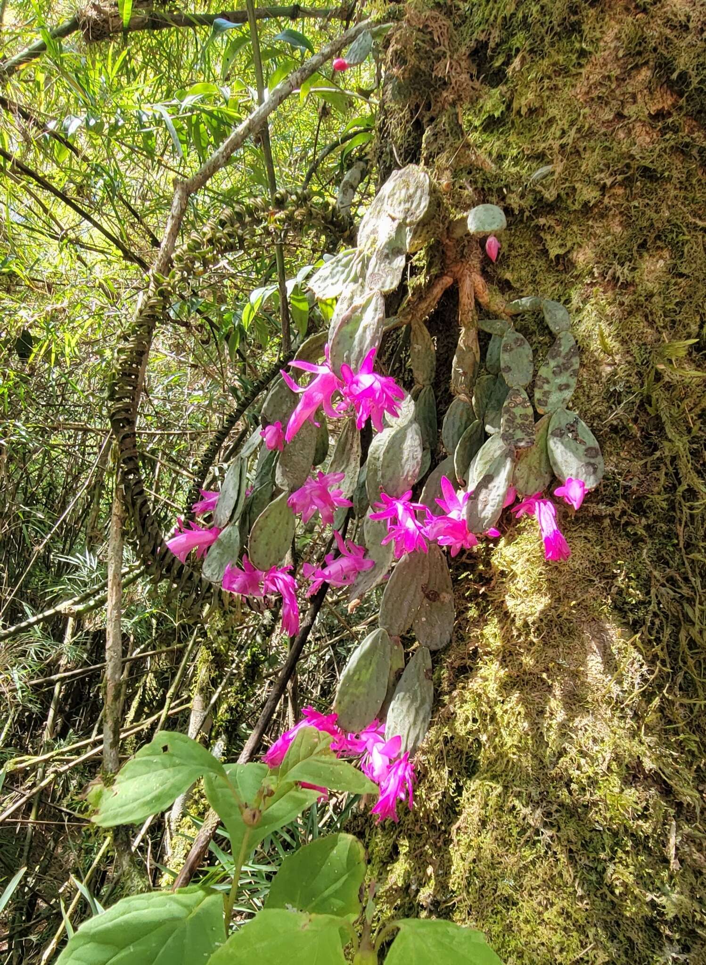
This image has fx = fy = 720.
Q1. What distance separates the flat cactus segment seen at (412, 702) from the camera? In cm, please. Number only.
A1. 37.0

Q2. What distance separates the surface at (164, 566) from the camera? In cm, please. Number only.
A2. 42.2

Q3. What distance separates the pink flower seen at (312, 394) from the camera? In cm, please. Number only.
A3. 38.0

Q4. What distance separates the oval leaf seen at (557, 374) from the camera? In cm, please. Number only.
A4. 38.1

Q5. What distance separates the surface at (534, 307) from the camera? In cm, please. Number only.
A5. 39.9

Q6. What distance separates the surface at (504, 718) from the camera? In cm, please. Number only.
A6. 35.5

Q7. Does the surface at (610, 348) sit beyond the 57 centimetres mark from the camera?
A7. no

